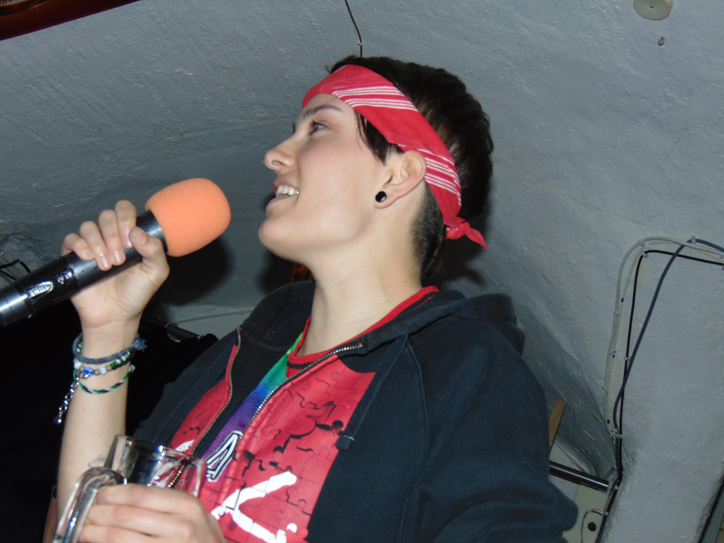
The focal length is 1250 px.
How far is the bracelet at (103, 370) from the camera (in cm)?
118.0
